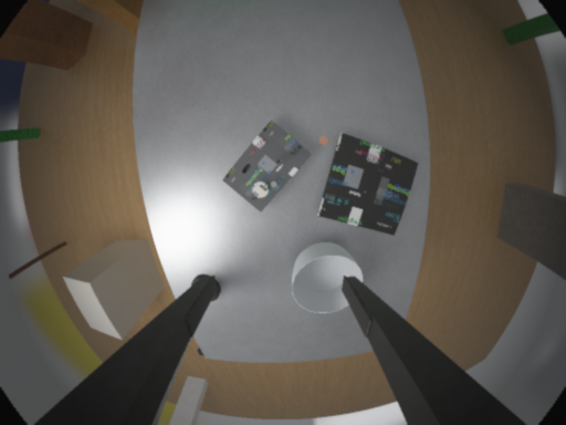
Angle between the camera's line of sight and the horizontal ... 74°
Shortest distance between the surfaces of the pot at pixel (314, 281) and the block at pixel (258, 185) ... 14cm
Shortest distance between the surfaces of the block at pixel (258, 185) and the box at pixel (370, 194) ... 5cm
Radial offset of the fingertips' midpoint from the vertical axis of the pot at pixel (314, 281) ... 24cm
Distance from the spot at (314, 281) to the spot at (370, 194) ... 27cm
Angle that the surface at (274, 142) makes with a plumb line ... 90°
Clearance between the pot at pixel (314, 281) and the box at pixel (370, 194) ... 6cm
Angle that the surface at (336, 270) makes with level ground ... 0°
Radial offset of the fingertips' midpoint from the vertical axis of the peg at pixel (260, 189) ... 6cm
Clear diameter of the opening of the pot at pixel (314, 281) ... 17cm
